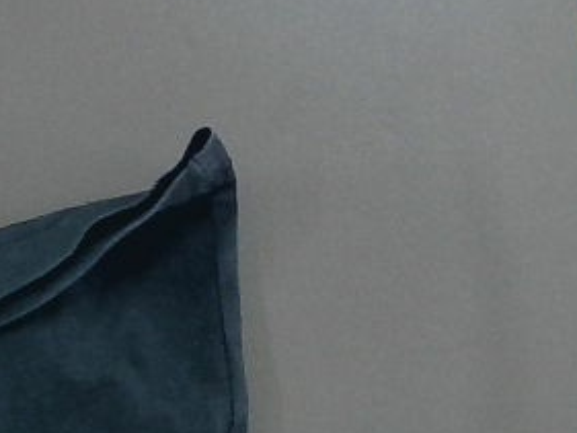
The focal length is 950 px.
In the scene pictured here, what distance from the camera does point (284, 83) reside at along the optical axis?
30.5cm

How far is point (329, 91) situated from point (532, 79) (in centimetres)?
6.3

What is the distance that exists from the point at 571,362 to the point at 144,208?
136 mm

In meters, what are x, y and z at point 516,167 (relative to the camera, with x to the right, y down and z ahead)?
(0.069, -0.015, 0.302)

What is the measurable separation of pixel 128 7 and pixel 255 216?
0.266ft

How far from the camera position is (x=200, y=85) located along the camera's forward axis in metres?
0.305

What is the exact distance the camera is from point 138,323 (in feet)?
0.956

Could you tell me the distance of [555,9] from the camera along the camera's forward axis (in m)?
0.309

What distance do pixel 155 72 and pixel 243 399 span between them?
0.108m

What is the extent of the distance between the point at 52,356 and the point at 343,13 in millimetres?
143

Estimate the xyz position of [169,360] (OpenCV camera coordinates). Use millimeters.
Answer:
(-36, 44, 289)

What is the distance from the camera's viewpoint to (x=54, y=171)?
301 millimetres

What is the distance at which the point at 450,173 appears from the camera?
30.2cm

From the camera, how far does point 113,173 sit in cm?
30.1

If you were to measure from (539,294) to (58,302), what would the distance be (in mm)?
146

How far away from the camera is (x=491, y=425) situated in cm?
29.2

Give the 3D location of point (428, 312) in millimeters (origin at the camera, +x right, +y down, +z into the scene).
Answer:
(42, 29, 296)

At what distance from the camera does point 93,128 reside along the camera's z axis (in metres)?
0.303
